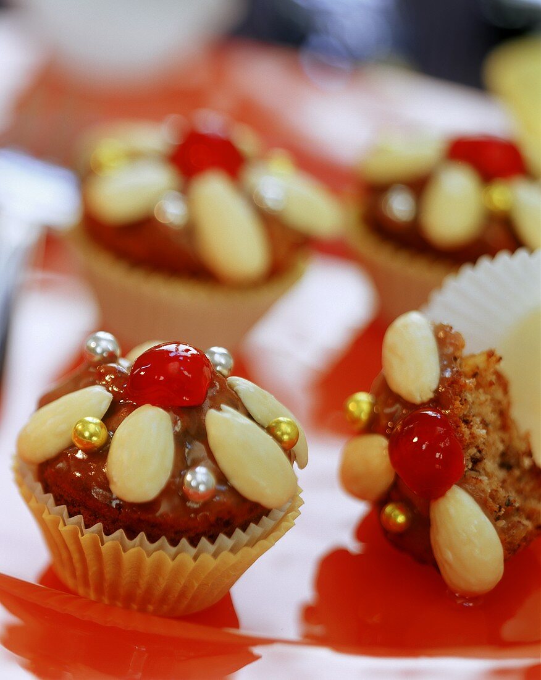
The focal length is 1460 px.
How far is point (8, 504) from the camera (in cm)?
36.3
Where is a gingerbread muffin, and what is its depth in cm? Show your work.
Location: (158, 475)
Edges: (18, 473), (295, 476)
Span in pixels = sqrt((295 - 18)^2 + (476 - 473)^2) = 277 px
Real span ≈ 6.1 cm
Depth = focal length * real span / span in pixels = 1460 * 6.1 / 277 = 32.2 cm
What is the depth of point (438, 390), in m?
0.335
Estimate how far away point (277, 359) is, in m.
0.462
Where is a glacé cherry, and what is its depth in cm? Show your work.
Location: (170, 376)
Edges: (128, 382), (213, 369)
Span in pixels = sqrt((213 - 128)^2 + (382 - 369)^2) = 86 px
Real span ≈ 1.9 cm
Depth = focal length * real span / span in pixels = 1460 * 1.9 / 86 = 32.3 cm
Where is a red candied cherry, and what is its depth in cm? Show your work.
Location: (426, 453)
Edges: (414, 410), (439, 496)
Span in pixels = sqrt((439 - 414)^2 + (496 - 410)^2) = 90 px
Real span ≈ 2.0 cm
Depth = focal length * real span / span in pixels = 1460 * 2.0 / 90 = 32.4 cm
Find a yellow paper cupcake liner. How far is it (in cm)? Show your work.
Location: (144, 565)
Edges: (50, 551), (242, 573)
Span in pixels = sqrt((242 - 50)^2 + (573 - 551)^2) = 193 px
Real span ≈ 4.3 cm
Depth = focal length * real span / span in pixels = 1460 * 4.3 / 193 = 32.5 cm
